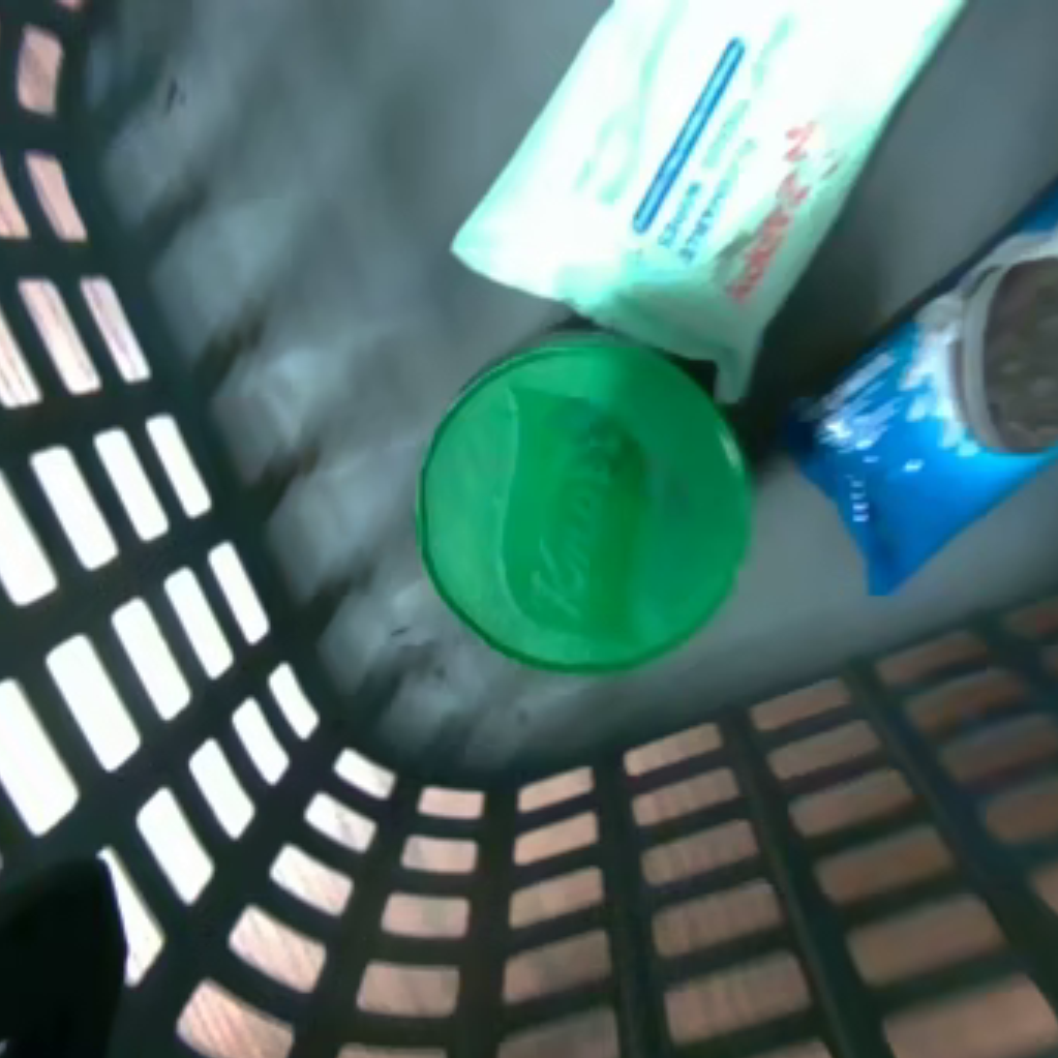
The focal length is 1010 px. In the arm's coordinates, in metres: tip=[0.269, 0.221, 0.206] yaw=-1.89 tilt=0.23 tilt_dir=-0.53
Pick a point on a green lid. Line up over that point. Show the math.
Green lid: at (584, 476)
Going straight down, the gripper lands at: (566, 608)
Offset right in the image ~ 0.004 m
Offset up in the image ~ 0.026 m
Image right, in the arm's axes = (cos(yaw), sin(yaw)) = (cos(-1.89), sin(-1.89)) = (-0.314, -0.949)
Image up, in the arm's axes = (-sin(yaw), cos(yaw)) = (0.949, -0.314)
Move = offset right * image right + offset up * image up = 0.004 * (-0.314, -0.949) + 0.026 * (0.949, -0.314) = (0.023, -0.012) m
Target = tip + move = (0.269, 0.221) + (0.023, -0.012) = (0.292, 0.209) m
Distance to move = sqrt(0.023**2 + (-0.012)**2) = 0.026 m
Lined up already (within 0.02 m)? 0.026 >= 0.02, so no
